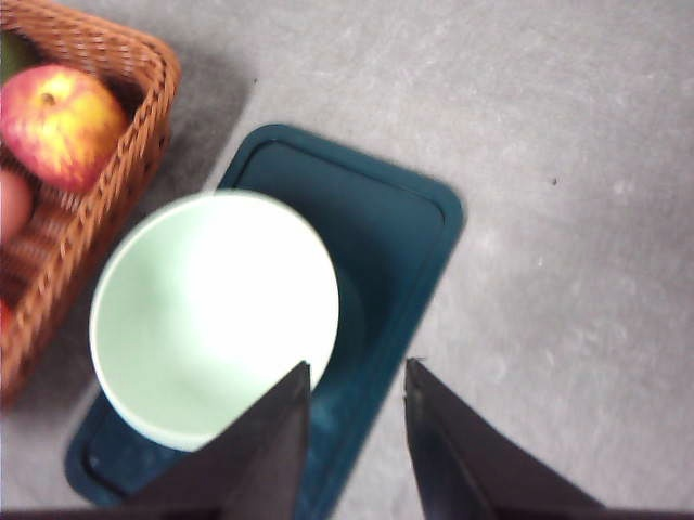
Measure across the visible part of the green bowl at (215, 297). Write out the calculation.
True size: about 13.5 cm
Opposite edges: (96, 373), (325, 250)
Size in the image = sqrt((325 - 96)^2 + (373 - 250)^2) = 260 px
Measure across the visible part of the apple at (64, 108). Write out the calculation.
True size: about 6.7 cm
Opposite edges: (27, 168), (86, 74)
Size in the image = sqrt((86 - 27)^2 + (168 - 74)^2) = 111 px
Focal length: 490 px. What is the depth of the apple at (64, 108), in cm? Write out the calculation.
Depth = focal length * true size / size in the image = 490 * 6.7 / 111 = 29.6 cm
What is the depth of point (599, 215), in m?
0.306
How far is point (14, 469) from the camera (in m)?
0.310
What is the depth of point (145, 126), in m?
0.292
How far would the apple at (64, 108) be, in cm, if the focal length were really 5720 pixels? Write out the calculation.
Depth = focal length * true size / size in the image = 5720 * 6.7 / 111 = 345.3 cm
